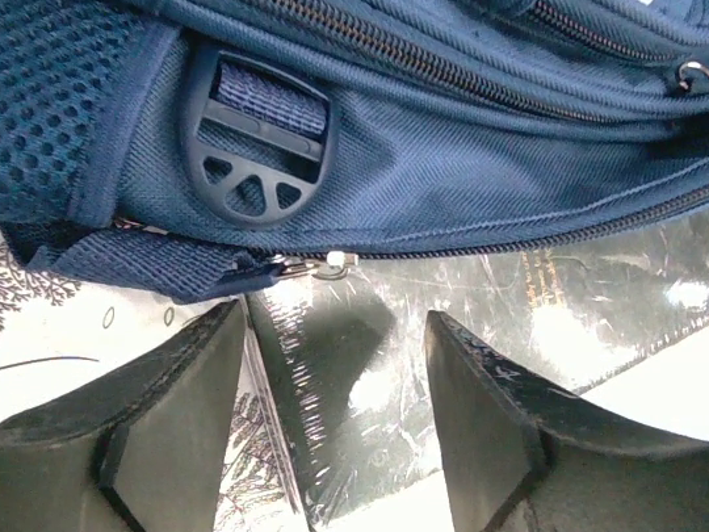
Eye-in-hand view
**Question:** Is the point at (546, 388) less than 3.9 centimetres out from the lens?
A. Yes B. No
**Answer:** B

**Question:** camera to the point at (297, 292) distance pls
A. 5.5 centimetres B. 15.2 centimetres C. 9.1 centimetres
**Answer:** B

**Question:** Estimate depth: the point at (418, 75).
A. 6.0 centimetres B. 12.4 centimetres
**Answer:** B

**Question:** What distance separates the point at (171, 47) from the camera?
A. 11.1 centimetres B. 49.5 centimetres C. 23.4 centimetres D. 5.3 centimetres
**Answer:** A

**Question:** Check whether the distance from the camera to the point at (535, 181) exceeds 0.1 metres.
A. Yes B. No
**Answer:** A

